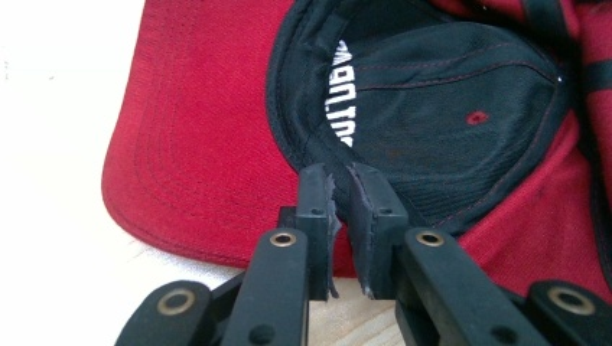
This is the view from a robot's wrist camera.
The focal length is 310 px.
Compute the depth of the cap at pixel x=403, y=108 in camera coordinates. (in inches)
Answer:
5.9 inches
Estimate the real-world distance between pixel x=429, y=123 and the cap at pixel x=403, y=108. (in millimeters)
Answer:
14 millimeters
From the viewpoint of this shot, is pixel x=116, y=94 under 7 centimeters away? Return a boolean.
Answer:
false
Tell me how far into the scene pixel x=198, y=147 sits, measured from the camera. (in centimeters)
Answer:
14.2 centimeters
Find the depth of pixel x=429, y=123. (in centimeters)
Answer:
14.5 centimeters
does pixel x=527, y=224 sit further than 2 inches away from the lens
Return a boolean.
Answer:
true
